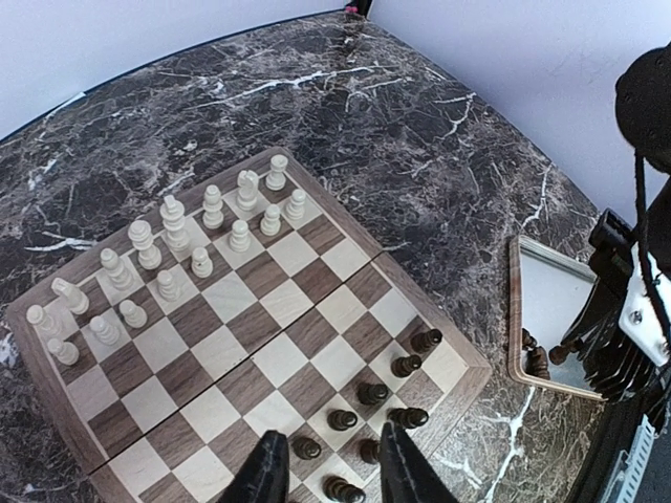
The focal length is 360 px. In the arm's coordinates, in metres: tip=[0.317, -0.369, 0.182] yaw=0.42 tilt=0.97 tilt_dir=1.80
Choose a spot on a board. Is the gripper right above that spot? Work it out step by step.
Board: pixel (266, 345)
Spot straight below the gripper: (274, 443)
Offset right in the image ≈ -0.009 m
Offset up in the image ≈ 0.068 m
Image right, in the arm's axes = (cos(yaw), sin(yaw)) = (cos(0.42), sin(0.42)) = (0.913, 0.408)
Image up, in the arm's axes = (-sin(yaw), cos(yaw)) = (-0.408, 0.913)
Move = offset right · image right + offset up · image up = -0.009 · (0.913, 0.408) + 0.068 · (-0.408, 0.913) = (-0.036, 0.058) m
New position = tip + move = (0.317, -0.369) + (-0.036, 0.058) = (0.281, -0.311) m
Length of the move = √((-0.036)² + 0.058²) = 0.068 m
Lined up (within 0.02 m)? 0.068 ≥ 0.02, so no
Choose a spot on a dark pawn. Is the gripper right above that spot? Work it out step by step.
Dark pawn: pixel (423, 343)
Spot straight below the gripper: (274, 443)
Offset right in the image ≈ 0.105 m
Offset up in the image ≈ 0.071 m
Image right, in the arm's axes = (cos(yaw), sin(yaw)) = (cos(0.42), sin(0.42)) = (0.913, 0.408)
Image up, in the arm's axes = (-sin(yaw), cos(yaw)) = (-0.408, 0.913)
Move = offset right · image right + offset up · image up = 0.105 · (0.913, 0.408) + 0.071 · (-0.408, 0.913) = (0.067, 0.108) m
New position = tip + move = (0.317, -0.369) + (0.067, 0.108) = (0.384, -0.261) m
Length of the move = √(0.067² + 0.108²) = 0.127 m
Lined up (within 0.02 m)? 0.127 ≥ 0.02, so no
